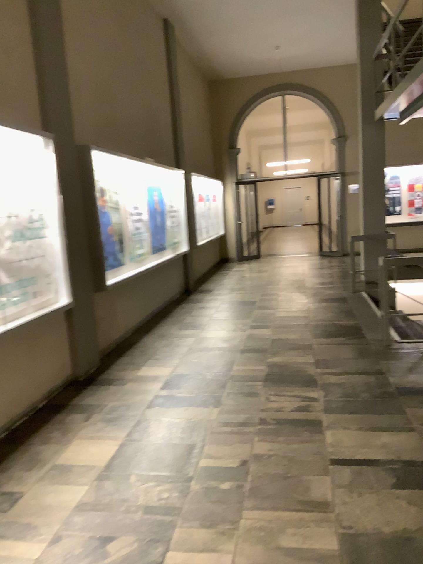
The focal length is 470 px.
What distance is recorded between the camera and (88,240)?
453cm

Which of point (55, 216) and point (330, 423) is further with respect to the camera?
point (55, 216)

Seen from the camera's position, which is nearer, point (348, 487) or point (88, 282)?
point (348, 487)

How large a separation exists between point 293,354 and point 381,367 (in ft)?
2.87

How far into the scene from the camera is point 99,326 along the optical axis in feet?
15.4

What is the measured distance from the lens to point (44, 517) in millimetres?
2420

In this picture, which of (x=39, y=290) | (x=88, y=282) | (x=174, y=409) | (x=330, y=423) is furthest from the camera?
(x=88, y=282)

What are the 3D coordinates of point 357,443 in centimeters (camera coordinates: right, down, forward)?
(91, 104, 293)

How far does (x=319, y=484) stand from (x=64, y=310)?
2.69 metres

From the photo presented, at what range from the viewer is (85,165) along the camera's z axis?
4527mm

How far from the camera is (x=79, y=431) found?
3.38 metres

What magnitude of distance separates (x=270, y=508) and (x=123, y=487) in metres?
0.84

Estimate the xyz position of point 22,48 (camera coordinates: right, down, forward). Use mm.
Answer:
(-1565, -1887, 3910)

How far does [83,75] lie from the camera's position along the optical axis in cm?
457

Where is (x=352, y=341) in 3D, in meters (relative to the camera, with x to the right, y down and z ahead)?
(1.46, 0.68, 4.84)

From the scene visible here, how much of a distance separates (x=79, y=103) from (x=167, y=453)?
3.33m

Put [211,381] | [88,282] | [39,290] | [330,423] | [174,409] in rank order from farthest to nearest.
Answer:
1. [88,282]
2. [211,381]
3. [39,290]
4. [174,409]
5. [330,423]

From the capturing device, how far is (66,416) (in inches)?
145

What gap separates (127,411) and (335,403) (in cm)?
158

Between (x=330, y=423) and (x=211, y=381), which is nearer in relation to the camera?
(x=330, y=423)

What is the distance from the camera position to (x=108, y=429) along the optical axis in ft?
11.1

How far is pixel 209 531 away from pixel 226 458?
2.13 ft

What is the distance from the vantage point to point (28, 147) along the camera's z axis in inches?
146
